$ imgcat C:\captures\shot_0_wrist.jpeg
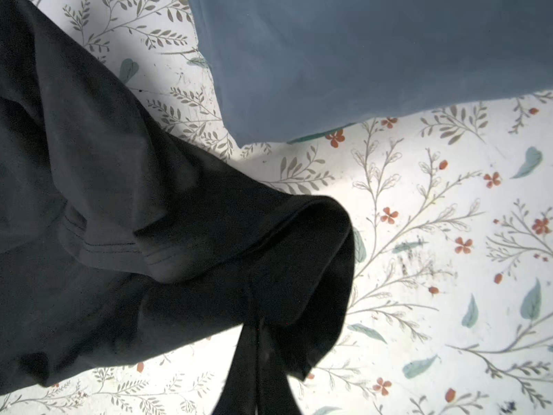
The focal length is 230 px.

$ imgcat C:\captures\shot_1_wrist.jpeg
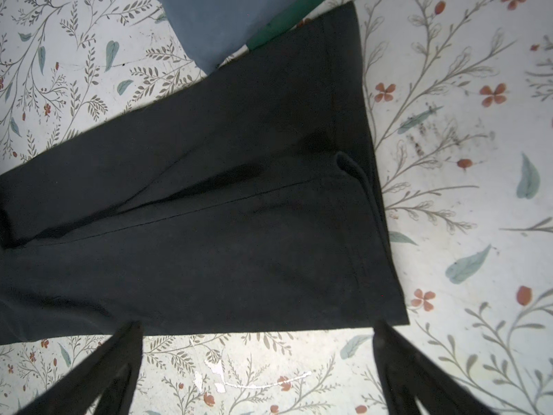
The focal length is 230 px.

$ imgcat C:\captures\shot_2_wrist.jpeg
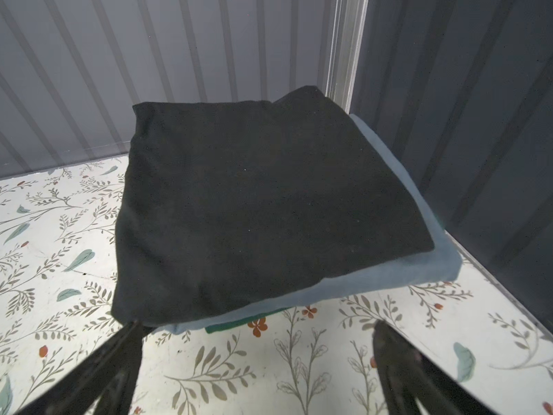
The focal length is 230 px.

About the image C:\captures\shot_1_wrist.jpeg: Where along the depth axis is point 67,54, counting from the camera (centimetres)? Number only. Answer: 25.3
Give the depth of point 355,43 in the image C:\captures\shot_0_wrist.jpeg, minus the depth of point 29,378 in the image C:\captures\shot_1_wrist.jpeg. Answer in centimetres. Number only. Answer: -14.8
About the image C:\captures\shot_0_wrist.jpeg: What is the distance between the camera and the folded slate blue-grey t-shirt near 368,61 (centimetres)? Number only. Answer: 14.9
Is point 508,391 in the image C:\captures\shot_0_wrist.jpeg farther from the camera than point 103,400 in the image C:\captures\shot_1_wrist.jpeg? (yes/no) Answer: Yes
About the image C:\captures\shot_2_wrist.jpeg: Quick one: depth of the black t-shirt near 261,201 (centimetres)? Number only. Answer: 18.5
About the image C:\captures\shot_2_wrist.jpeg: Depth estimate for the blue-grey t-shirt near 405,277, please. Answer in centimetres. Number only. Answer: 17.9
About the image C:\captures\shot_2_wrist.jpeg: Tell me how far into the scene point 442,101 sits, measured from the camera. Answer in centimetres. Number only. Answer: 28.4
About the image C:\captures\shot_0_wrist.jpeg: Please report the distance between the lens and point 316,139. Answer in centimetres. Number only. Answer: 20.9
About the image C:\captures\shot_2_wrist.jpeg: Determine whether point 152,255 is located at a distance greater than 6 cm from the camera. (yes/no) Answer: Yes
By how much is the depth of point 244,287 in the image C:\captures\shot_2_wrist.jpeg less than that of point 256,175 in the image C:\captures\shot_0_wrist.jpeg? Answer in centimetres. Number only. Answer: 5.8
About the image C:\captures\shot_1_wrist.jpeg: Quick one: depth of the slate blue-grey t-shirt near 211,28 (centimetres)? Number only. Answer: 16.1
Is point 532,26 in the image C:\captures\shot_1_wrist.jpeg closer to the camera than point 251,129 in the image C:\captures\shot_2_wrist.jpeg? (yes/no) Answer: Yes
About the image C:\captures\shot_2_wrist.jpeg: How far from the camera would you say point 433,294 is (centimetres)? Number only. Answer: 21.7
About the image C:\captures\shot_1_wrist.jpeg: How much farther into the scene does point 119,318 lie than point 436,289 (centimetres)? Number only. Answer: 6.9
